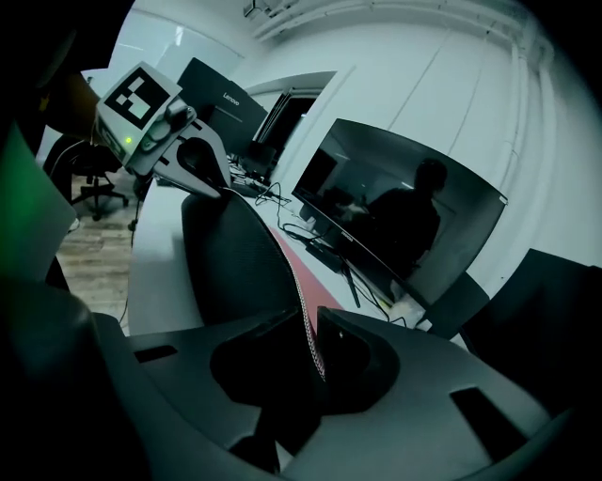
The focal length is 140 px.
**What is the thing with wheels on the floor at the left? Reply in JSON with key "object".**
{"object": "office chair"}

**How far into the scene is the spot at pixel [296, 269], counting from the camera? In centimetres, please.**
Approximately 35 cm.

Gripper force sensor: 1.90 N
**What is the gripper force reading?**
1.90 N

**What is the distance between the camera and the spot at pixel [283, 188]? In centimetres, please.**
Roughly 91 cm.

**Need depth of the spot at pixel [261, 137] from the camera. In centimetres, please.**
About 142 cm.

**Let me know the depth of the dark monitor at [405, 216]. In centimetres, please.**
It's 33 cm away.

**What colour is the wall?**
The wall is white.

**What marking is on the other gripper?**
It has a black and white square marker, like a QR-style tag.

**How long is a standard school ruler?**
About 30 cm

